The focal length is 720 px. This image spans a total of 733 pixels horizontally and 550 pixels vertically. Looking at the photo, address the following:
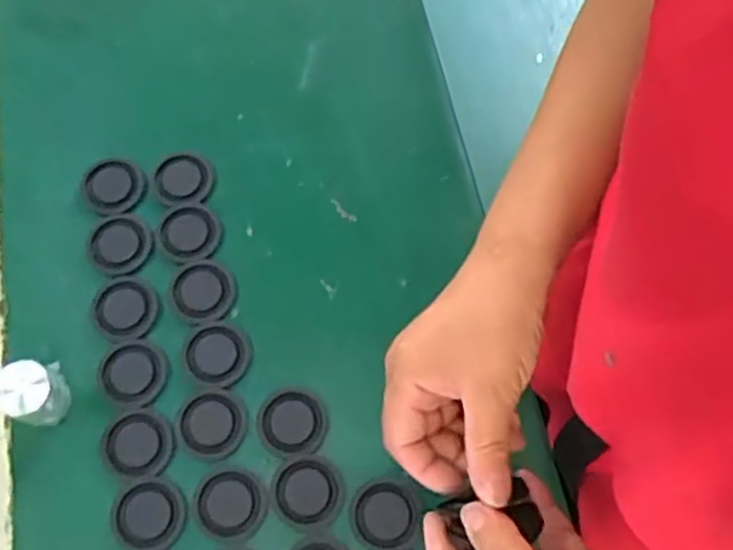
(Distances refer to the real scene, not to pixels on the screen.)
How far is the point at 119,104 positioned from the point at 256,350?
0.22 metres

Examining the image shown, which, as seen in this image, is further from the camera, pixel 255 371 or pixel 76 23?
pixel 76 23

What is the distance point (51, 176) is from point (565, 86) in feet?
1.25

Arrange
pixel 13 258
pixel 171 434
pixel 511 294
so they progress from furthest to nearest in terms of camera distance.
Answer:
pixel 13 258 → pixel 171 434 → pixel 511 294

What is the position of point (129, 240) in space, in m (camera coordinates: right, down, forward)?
(-0.171, -0.025, 0.517)

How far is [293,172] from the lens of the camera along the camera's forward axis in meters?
0.54

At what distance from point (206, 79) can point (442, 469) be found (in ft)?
1.17

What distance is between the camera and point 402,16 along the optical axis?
60.7 cm

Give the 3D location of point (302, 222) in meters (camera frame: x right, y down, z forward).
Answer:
(-0.047, -0.039, 0.532)

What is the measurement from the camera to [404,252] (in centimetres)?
52.4

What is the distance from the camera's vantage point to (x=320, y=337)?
50.1cm

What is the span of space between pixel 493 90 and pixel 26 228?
1.10 m

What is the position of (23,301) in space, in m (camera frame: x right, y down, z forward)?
(-0.244, 0.019, 0.508)

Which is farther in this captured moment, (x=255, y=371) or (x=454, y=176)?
(x=454, y=176)

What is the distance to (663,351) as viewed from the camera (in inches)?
9.41

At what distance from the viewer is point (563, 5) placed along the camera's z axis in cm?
153.0

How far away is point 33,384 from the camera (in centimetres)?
43.7

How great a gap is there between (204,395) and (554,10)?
132.4 centimetres

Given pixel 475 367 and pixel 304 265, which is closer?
pixel 475 367

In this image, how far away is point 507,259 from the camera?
35.8 cm

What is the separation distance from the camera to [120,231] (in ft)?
1.71

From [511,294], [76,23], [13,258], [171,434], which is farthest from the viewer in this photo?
[76,23]

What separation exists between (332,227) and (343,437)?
0.15 meters
